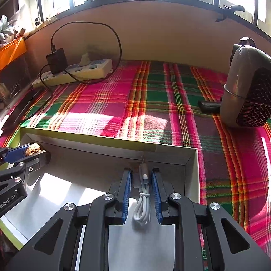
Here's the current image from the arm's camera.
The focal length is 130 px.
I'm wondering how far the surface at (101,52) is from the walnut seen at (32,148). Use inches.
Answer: 13.5
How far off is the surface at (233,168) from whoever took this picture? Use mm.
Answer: 125
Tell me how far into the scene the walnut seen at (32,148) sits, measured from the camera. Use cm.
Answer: 12.5
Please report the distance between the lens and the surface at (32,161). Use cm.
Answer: 10.8
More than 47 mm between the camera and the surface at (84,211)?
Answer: yes
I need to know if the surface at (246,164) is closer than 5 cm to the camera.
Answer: no
